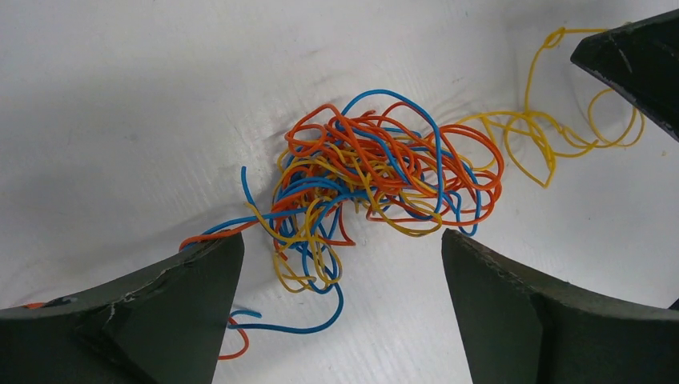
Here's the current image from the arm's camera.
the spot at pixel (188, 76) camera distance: 15.6 cm
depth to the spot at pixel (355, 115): 18.6 cm
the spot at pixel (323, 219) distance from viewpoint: 18.4 cm
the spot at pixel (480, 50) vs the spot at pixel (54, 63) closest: the spot at pixel (54, 63)
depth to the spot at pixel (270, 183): 17.4 cm
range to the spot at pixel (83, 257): 14.9 cm
